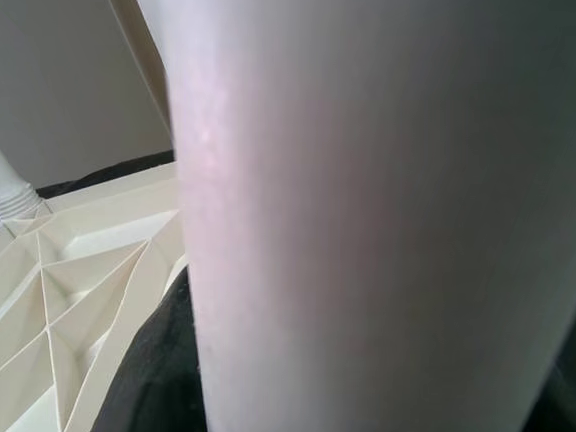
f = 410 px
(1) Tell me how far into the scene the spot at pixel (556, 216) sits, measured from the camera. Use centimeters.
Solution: 5
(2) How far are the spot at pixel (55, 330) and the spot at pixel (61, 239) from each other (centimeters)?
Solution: 14
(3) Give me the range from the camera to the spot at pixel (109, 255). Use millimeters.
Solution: 290
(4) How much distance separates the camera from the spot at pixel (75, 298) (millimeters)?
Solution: 282
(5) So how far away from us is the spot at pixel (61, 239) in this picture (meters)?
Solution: 0.37
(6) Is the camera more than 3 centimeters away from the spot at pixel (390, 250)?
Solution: yes
